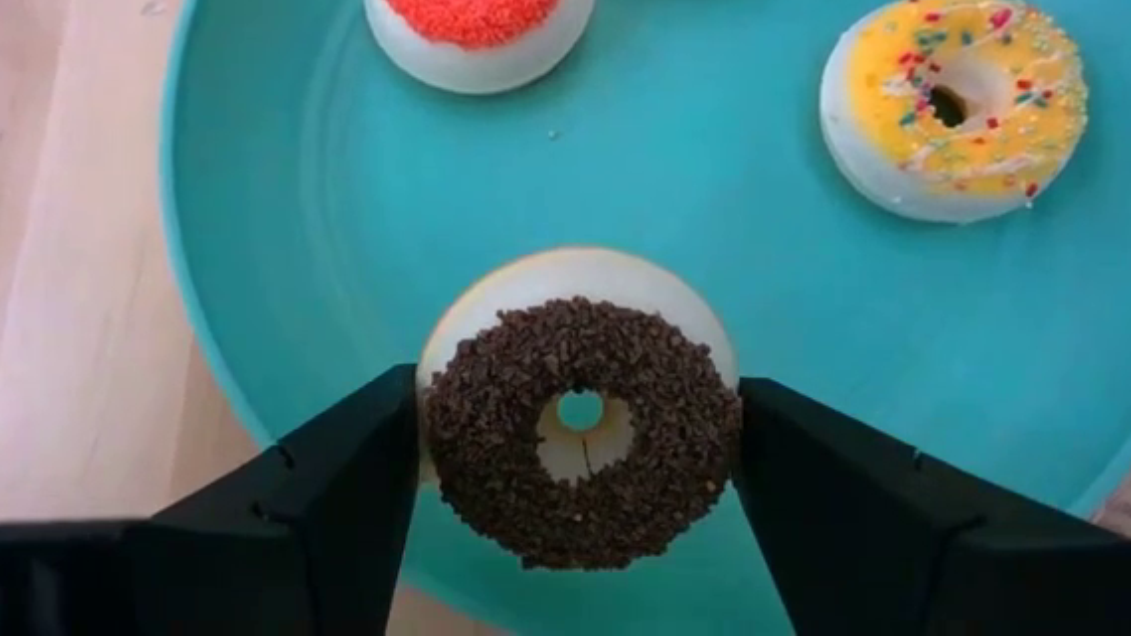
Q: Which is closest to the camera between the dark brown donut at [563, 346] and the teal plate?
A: The dark brown donut is closer.
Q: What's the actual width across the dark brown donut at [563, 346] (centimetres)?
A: Around 4.4 centimeters, I'd say.
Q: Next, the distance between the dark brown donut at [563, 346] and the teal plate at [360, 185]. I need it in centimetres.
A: About 7.3 centimeters, straight-line.
